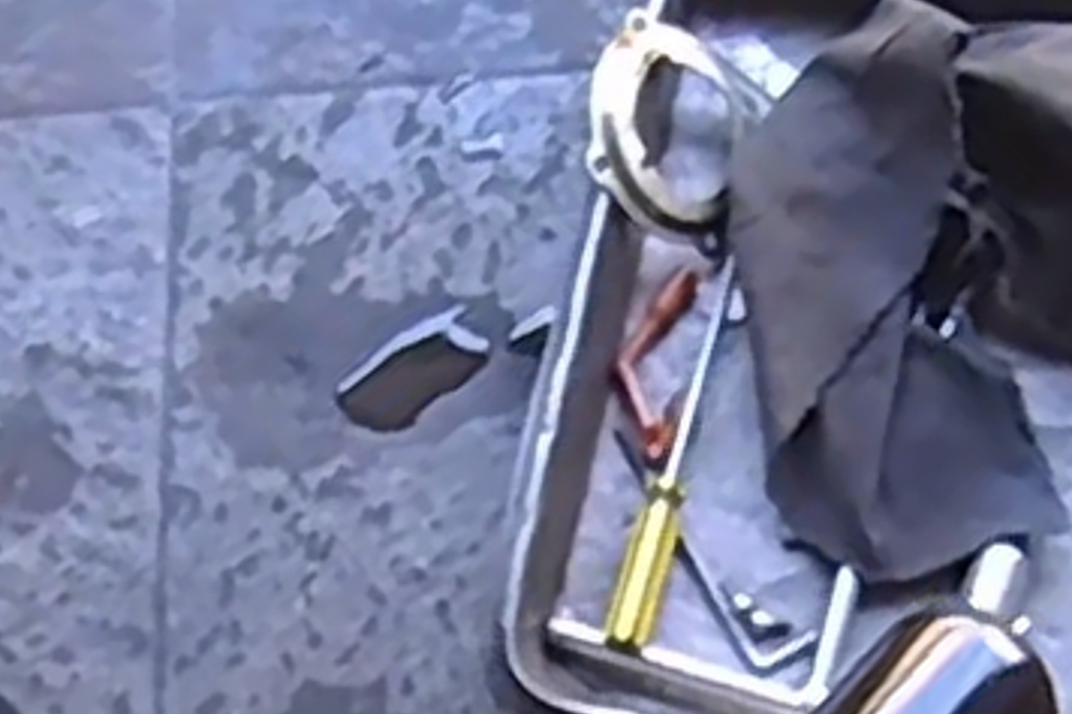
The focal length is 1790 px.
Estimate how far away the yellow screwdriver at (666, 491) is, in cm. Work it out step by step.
Edges: (730, 261), (623, 652)
Actual span across the view: about 15.0 cm
Span in pixels = sqrt((730 - 623)^2 + (652 - 261)^2) = 405 px
Distance = focal length * actual span / span in pixels = 1790 * 15.0 / 405 = 66.3 cm
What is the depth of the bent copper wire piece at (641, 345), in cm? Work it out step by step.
Edges: (682, 269), (651, 465)
Actual span across the view: about 7.7 cm
Span in pixels = sqrt((682 - 651)^2 + (465 - 269)^2) = 198 px
Distance = focal length * actual span / span in pixels = 1790 * 7.7 / 198 = 69.6 cm
